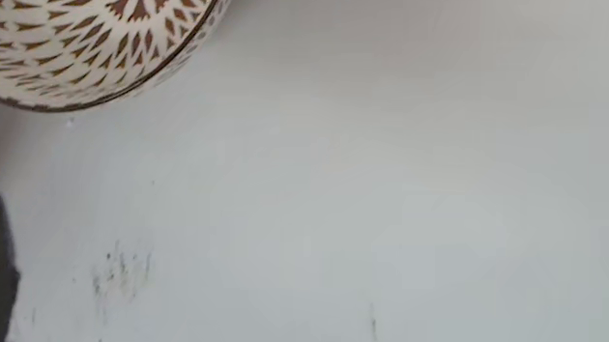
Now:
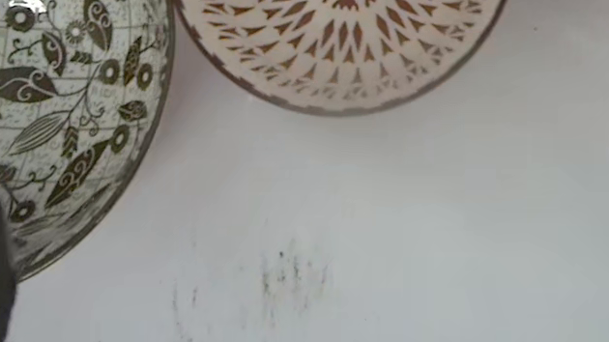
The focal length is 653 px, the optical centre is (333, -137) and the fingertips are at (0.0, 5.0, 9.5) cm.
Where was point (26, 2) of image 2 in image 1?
out of view
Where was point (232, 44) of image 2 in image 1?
[14, 74]
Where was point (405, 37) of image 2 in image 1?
[186, 29]
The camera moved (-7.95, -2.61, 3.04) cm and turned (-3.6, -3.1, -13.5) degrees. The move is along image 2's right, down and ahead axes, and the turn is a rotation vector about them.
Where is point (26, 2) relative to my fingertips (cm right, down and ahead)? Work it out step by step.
Match in image 1: out of view, so can't triangulate
Depth: about 25.2 cm
Right of the camera: about -11.8 cm
Down from the camera: about 5.0 cm
From the fingertips = (right, down, depth) - fingertips = (-11.8, 5.0, 25.2) - (0.0, 5.0, 9.5) = (-11.8, 0.0, 15.7) cm
Between the fingers? no
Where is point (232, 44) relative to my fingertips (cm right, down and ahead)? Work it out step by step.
Match in image 1: (14, 74)
Lens distortion: small
With the camera's turn undone = (14, 74) rotated by (3.6, 3.1, 13.5) degrees = (27, -47)
Shift in x = 27 - 232 = -205 px
Pixels from centre = 27 - 333 = -306 px
Depth = (focal length * move right - pixels from centre * move ahead) / shift = (653 * (-7.95) - (-306) * 3.04) / (-205) = (-5191.35 - (-930.24)) / (-205) = -4261.11 / (-205) = 20.8 cm
Right of the camera: about -3.2 cm
Down from the camera: about 5.4 cm
From the fingertips = (right, down, depth) - fingertips = (-3.2, 5.4, 20.8) - (0.0, 5.0, 9.5) = (-3.2, 0.4, 11.3) cm
Between the fingers? no
